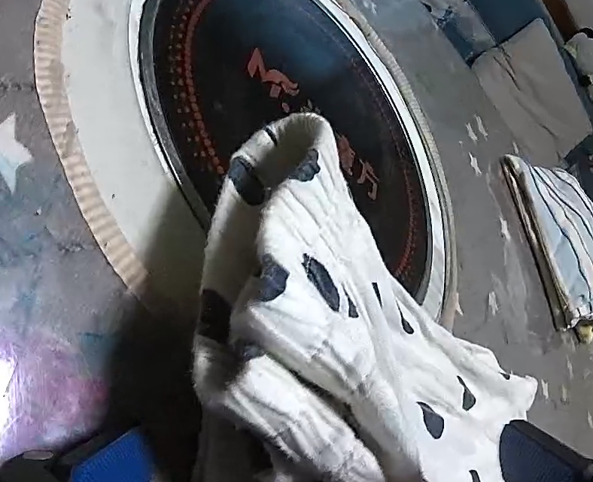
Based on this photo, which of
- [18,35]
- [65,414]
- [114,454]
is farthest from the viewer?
[18,35]

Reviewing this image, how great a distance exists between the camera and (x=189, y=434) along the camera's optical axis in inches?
6.68

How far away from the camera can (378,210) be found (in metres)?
0.330

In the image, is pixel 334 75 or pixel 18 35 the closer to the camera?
pixel 18 35

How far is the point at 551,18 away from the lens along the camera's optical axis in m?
2.201

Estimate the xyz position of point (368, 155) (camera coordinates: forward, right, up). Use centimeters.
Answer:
(34.5, 4.4, 5.4)

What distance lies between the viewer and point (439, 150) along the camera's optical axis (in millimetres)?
436

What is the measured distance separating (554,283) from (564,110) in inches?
72.40

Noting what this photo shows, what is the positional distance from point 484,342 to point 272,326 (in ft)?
0.985

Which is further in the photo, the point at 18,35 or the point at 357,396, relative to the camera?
the point at 18,35

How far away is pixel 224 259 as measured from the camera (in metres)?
0.144

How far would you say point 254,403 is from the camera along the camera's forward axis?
0.118 m

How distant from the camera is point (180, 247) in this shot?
7.70 inches

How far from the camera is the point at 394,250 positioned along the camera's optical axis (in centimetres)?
32.9

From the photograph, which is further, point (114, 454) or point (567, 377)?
point (567, 377)

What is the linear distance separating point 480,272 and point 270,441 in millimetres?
334

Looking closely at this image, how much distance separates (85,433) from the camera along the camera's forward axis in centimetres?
14.2

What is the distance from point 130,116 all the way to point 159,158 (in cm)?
1.9

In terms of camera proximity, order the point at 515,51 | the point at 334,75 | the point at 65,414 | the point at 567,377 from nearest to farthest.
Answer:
1. the point at 65,414
2. the point at 334,75
3. the point at 567,377
4. the point at 515,51

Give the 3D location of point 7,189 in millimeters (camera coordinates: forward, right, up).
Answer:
(149, -85, 17)

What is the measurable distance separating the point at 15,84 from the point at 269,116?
13.8 centimetres

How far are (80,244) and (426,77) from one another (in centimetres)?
39.3

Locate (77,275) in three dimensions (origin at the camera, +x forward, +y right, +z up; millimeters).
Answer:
(159, -66, -9)
